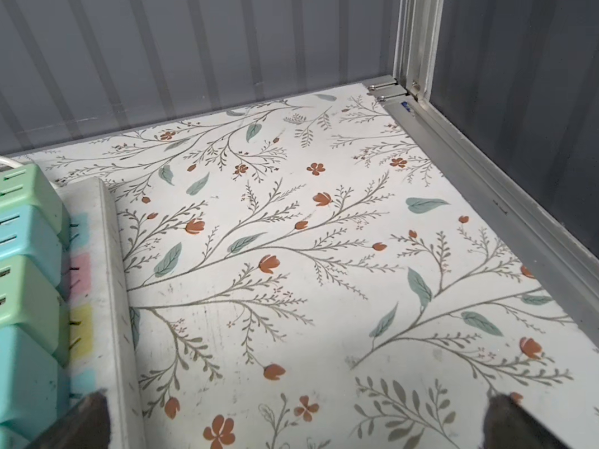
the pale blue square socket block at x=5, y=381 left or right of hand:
left
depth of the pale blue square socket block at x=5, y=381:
6 in
